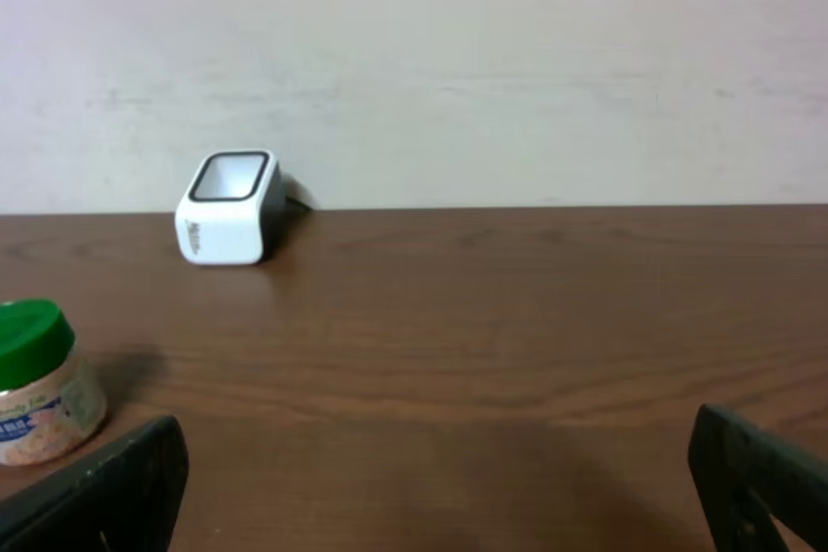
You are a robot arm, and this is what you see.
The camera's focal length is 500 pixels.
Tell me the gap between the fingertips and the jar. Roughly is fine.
30 centimetres
